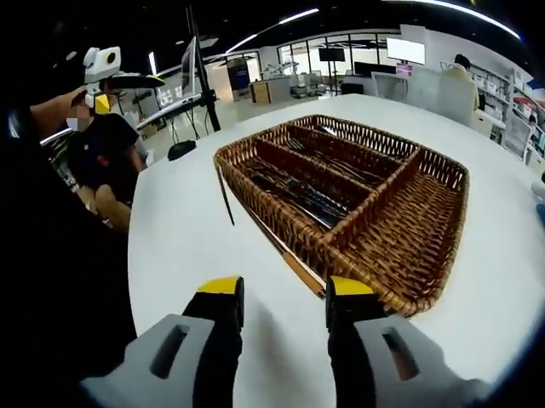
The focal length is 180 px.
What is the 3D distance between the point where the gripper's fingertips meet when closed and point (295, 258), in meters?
0.046

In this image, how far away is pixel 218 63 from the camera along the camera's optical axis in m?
4.852

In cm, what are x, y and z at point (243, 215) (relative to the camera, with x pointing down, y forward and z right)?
(2.2, 23.5, -5.2)

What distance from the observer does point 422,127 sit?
41.8cm

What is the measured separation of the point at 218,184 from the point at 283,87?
5.266 m

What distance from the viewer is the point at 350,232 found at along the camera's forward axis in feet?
0.509

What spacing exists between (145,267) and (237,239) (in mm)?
147

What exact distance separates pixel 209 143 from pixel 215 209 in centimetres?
33.6

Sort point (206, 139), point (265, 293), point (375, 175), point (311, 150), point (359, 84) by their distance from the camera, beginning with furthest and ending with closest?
point (359, 84)
point (206, 139)
point (311, 150)
point (375, 175)
point (265, 293)

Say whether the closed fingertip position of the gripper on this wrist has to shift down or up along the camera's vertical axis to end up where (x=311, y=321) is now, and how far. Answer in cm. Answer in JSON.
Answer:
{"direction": "down", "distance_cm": 4.3}

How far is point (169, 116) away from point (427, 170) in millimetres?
788

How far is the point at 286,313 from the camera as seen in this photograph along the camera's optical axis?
126 mm

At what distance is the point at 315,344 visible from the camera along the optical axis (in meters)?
0.100

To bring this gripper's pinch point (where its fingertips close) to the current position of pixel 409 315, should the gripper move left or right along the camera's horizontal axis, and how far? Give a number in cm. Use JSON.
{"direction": "right", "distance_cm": 6.7}

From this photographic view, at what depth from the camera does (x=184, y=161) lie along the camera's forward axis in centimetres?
43.4

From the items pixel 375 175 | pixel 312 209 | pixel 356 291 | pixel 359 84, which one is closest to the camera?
pixel 356 291

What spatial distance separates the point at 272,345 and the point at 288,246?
0.103 metres

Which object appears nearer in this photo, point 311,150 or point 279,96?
point 311,150

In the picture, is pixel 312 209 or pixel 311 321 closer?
pixel 311 321

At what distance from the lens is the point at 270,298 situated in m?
0.138

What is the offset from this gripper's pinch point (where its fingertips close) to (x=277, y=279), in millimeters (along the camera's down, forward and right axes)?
(19, 27, -16)

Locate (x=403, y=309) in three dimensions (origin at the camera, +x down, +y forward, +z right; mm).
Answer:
(69, 76, 75)

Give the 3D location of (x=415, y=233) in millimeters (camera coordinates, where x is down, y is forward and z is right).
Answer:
(40, 161, 152)

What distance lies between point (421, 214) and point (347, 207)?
103 millimetres

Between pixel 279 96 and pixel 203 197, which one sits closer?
pixel 203 197

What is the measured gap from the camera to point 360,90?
350.7 cm

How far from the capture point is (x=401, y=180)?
0.199m
